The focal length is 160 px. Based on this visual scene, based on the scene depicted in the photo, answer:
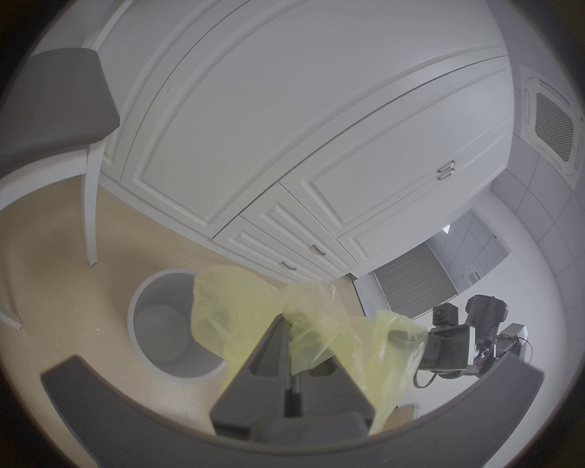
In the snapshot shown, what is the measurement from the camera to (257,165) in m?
0.41

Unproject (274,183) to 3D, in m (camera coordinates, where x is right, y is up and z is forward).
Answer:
(-0.053, 0.156, 0.466)

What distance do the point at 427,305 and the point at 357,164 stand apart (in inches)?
275.95

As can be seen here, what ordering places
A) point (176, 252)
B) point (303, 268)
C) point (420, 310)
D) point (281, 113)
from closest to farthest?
point (281, 113), point (176, 252), point (303, 268), point (420, 310)

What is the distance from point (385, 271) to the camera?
6334mm

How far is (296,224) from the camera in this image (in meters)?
0.60

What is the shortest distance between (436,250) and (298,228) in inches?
270.82

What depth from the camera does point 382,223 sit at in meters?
0.69

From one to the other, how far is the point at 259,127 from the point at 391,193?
0.53 m

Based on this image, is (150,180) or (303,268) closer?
(150,180)

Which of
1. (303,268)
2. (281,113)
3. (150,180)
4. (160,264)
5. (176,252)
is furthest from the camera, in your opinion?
(303,268)

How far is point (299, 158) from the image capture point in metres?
0.42

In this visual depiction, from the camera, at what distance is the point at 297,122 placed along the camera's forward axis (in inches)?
13.52

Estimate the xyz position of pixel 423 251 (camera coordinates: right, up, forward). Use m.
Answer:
(5.483, -0.700, 5.426)

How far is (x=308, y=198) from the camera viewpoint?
1.728 feet

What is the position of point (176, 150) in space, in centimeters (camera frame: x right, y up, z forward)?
(-31.1, 22.4, 33.5)

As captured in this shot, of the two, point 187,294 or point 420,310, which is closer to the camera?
point 187,294

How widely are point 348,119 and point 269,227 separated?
44.0 cm

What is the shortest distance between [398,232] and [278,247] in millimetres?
643

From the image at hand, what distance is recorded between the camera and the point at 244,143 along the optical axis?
1.190 ft

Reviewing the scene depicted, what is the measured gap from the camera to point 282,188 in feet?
1.58

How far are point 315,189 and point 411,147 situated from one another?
1.215 ft

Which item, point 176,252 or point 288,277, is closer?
point 176,252
